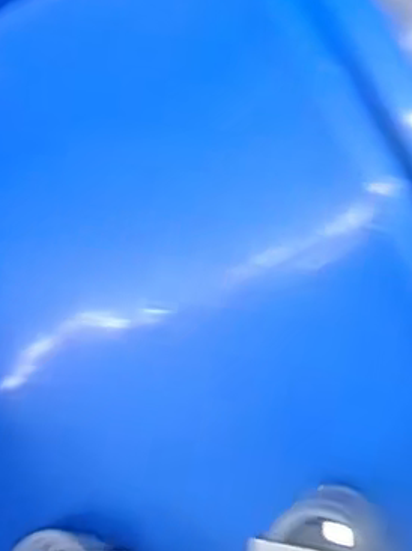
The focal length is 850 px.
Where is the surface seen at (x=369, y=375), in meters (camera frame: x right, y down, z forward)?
(0.071, 0.043, 0.375)

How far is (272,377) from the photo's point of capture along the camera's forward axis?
1.263 ft

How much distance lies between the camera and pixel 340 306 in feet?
1.248

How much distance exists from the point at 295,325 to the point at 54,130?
0.137 meters

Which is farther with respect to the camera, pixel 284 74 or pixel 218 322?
pixel 218 322

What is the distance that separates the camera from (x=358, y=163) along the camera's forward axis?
0.363 metres

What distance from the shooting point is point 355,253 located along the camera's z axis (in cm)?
37.6

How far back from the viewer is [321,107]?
35.4cm

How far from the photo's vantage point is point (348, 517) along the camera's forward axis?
0.296 m

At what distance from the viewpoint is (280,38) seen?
34.0 cm

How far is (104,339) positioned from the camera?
378 millimetres

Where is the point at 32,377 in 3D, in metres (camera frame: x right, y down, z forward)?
(-0.072, 0.042, 0.357)

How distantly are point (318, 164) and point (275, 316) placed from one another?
71 millimetres

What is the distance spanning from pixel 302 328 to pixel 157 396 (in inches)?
2.81

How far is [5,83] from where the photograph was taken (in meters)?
0.346

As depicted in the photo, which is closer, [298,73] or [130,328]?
[298,73]

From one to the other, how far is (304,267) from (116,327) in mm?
88

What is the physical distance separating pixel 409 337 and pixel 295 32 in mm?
140

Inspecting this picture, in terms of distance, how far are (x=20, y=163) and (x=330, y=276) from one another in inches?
5.67

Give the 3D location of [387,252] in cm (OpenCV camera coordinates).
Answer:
(7.9, -1.0, 37.1)
